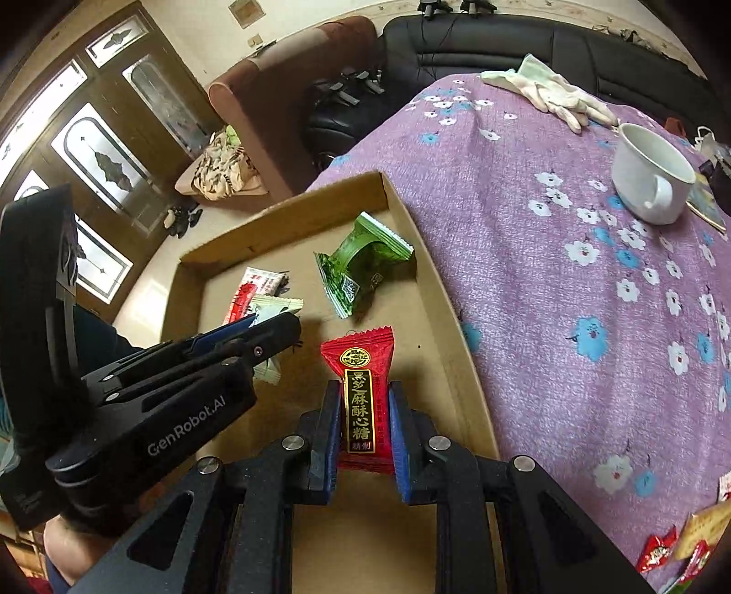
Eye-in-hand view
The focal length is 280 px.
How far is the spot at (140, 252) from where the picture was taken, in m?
2.141 m
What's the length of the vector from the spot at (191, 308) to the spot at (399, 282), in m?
0.190 m
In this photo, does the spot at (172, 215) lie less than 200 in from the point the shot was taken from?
yes
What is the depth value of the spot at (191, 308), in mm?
228 mm
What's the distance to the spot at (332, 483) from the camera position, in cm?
7.2 cm
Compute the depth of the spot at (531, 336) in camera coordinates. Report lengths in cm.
14.3 cm
